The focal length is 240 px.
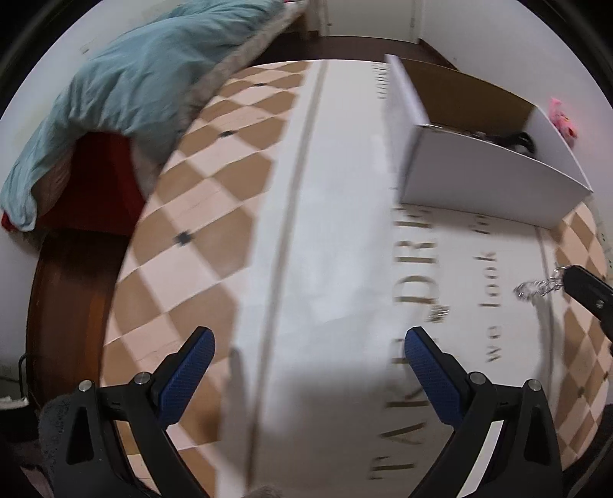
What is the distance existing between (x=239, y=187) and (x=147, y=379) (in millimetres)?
153

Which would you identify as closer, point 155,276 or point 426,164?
point 426,164

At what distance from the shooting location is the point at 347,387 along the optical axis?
117 millimetres

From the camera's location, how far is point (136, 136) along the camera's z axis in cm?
21.2

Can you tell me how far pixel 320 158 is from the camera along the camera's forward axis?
0.590 feet

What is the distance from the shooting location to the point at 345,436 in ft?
0.35

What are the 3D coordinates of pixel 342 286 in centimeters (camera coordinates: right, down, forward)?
(2.1, 1.6, 13.9)

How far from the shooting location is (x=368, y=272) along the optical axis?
14.1 centimetres

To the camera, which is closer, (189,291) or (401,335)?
(401,335)

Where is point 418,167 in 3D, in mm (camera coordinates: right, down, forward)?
(65, -54, 120)

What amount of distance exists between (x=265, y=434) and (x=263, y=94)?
0.33 m

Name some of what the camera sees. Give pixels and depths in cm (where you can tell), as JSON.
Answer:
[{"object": "open white box", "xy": [487, 176], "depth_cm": 11.0}, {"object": "silver chain", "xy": [536, 288]}, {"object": "blue blanket", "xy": [127, 77]}]

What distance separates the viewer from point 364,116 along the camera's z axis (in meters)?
0.20

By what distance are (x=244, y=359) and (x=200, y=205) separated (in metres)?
0.12

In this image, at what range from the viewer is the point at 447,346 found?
0.12 m

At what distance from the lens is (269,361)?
0.417ft

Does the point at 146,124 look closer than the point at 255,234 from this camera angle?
No

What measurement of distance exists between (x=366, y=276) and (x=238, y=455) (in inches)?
5.59
